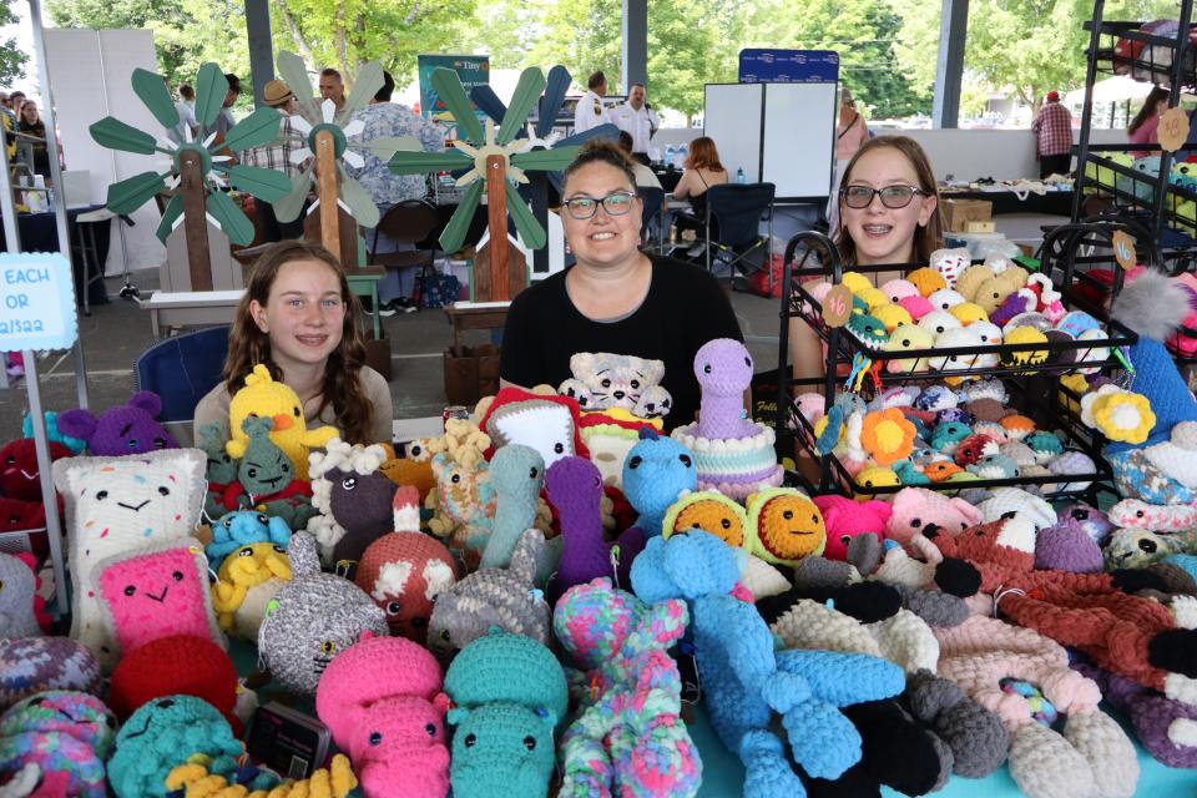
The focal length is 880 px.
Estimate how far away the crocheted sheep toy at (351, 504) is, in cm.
104.1
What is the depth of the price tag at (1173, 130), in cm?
189.6
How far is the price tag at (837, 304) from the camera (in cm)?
112.7
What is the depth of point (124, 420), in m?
1.17
